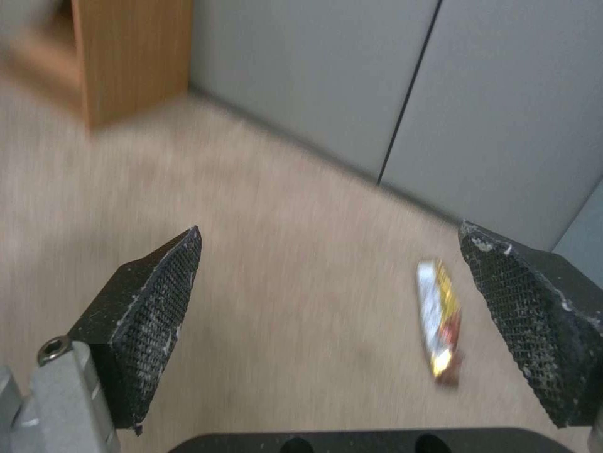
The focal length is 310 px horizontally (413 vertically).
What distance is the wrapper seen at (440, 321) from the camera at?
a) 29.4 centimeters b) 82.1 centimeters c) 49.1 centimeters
c)
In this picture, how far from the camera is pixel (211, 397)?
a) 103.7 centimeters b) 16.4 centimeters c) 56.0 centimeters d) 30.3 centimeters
d)
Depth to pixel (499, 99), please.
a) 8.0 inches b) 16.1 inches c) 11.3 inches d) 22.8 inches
d)
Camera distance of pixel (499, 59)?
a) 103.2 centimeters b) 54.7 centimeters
b)
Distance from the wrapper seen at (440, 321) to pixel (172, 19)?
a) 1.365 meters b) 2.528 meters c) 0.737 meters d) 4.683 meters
c)
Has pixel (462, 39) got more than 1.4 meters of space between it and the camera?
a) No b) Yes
a)
